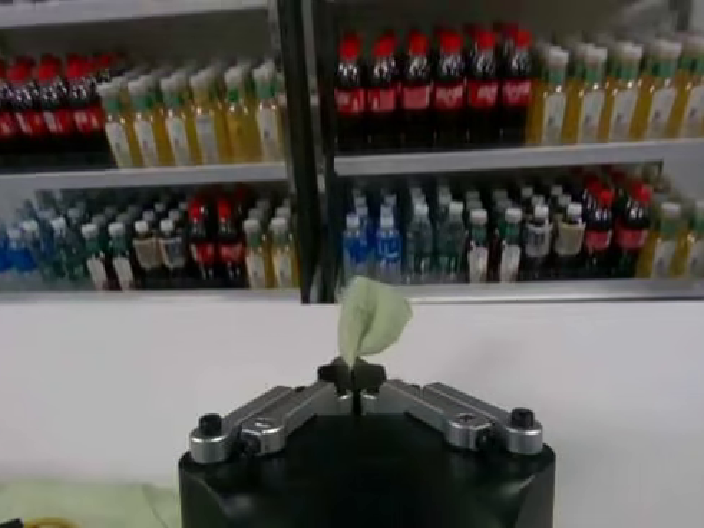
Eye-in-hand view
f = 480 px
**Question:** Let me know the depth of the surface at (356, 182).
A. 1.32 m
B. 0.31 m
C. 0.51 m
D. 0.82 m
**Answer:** A

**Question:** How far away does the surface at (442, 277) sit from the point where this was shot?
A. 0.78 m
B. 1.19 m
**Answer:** B

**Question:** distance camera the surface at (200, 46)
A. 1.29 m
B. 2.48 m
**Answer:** A

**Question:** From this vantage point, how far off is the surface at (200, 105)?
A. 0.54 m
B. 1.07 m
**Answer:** B

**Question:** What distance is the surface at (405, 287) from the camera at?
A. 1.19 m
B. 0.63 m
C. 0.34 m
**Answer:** A

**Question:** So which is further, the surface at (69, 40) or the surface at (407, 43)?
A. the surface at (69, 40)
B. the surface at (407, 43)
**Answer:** A

